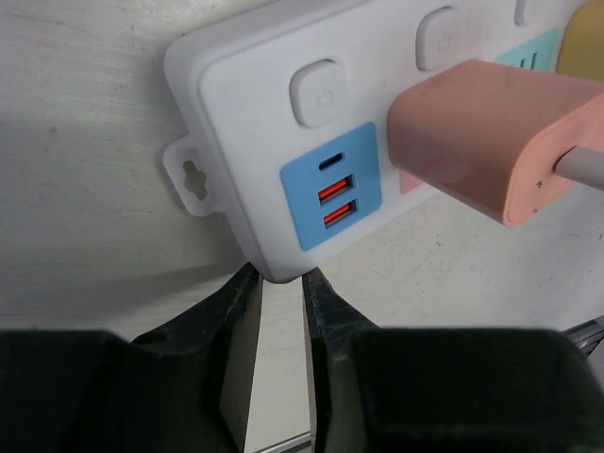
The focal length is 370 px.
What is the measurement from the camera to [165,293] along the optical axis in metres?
0.143

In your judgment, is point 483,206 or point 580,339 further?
point 580,339

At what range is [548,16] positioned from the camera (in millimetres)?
127

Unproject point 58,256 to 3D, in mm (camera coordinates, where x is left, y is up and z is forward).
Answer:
(74, -8, 115)

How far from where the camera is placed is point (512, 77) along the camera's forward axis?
0.332 ft

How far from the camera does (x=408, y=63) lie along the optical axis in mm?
108

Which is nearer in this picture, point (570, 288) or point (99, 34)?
point (99, 34)

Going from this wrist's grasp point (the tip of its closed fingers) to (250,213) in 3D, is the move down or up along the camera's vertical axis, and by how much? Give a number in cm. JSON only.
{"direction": "up", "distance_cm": 2.1}

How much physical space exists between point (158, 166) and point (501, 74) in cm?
10.6

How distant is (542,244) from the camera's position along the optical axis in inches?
12.14

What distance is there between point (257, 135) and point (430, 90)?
5.4cm

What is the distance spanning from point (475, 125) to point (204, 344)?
0.267 ft

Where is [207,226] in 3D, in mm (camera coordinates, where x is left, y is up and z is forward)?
(32, 1, 137)

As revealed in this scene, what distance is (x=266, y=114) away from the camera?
94mm

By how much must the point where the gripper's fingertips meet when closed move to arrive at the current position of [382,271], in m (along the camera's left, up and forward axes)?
(-0.055, -0.006, 0.059)

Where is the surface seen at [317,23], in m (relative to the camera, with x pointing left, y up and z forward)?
(-0.005, 0.050, 0.089)

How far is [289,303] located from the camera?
0.182 m

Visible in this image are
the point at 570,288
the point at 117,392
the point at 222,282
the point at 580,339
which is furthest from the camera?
the point at 580,339

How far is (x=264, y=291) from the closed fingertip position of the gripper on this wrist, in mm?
24

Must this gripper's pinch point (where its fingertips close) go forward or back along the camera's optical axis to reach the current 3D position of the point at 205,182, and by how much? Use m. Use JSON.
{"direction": "back", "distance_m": 0.025}

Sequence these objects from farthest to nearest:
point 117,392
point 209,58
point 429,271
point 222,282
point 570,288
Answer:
point 570,288
point 429,271
point 222,282
point 209,58
point 117,392

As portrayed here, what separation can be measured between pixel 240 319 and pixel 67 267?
0.062 metres

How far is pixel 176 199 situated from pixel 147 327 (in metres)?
0.056

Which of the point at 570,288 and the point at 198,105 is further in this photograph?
the point at 570,288

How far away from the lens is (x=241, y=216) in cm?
11.0

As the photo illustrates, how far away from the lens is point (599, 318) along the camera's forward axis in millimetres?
592
